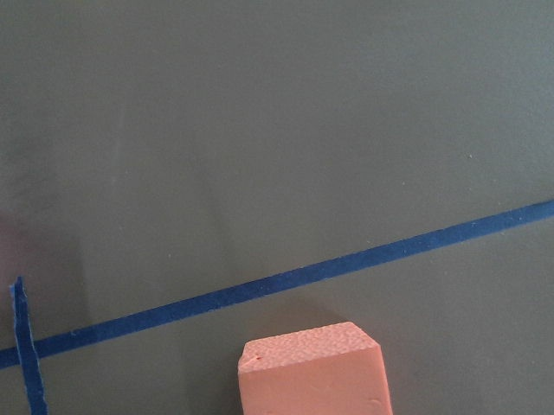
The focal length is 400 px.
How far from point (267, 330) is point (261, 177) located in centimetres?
8.6

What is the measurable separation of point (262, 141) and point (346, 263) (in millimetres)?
85

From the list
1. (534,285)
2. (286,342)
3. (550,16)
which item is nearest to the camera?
(286,342)

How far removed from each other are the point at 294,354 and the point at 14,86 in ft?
0.724

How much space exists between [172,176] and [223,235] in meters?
0.045

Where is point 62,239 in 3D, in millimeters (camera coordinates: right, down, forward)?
(-120, 17, 226)

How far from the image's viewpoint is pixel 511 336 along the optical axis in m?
0.222

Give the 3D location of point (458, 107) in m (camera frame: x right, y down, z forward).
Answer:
(0.108, -0.061, 0.239)

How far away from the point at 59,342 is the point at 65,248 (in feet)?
0.168

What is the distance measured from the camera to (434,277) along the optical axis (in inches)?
8.90

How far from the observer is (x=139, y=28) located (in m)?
0.242

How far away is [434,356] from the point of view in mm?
221

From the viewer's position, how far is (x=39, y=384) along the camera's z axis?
0.708 feet

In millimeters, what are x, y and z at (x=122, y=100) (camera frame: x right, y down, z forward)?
(-91, -64, 236)

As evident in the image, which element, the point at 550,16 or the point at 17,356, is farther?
the point at 550,16

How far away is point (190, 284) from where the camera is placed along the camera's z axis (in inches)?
8.81

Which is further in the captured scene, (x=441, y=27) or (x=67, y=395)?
(x=441, y=27)

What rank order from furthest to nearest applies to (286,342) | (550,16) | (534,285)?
(550,16) > (534,285) > (286,342)

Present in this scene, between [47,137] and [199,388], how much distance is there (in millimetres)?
167

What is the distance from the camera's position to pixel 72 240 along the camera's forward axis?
0.226 m

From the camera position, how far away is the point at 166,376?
0.713 feet

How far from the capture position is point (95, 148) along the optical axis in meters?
0.233

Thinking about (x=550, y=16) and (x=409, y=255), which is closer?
(x=409, y=255)
